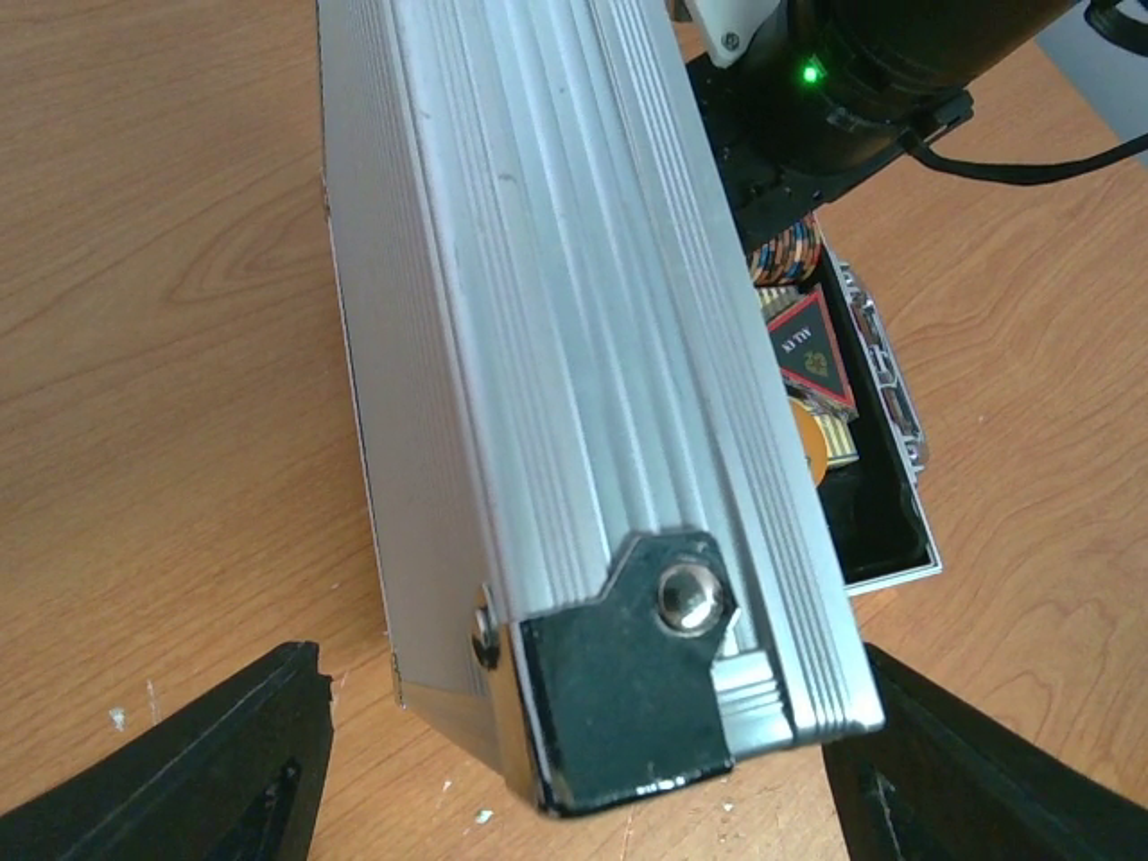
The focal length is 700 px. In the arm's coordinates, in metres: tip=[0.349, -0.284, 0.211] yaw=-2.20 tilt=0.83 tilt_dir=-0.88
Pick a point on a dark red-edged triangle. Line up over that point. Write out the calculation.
Dark red-edged triangle: at (802, 336)
Spot straight below the gripper: (578, 689)
Gap right in the image ≈ 0.150 m
Gap up in the image ≈ 0.156 m
Image right, in the arm's axes = (cos(yaw), sin(yaw)) = (cos(-2.20), sin(-2.20)) = (-0.589, -0.808)
Image up, in the arm's axes = (-sin(yaw), cos(yaw)) = (0.808, -0.589)
Move = gap right × image right + gap up × image up = 0.150 × (-0.589, -0.808) + 0.156 × (0.808, -0.589) = (0.038, -0.213) m
Target = tip + move = (0.349, -0.284) + (0.038, -0.213) = (0.387, -0.497) m
Distance to move = √(0.038² + (-0.213)²) = 0.216 m
Already lined up (within 0.02 m)? 0.216 ≥ 0.02, so no
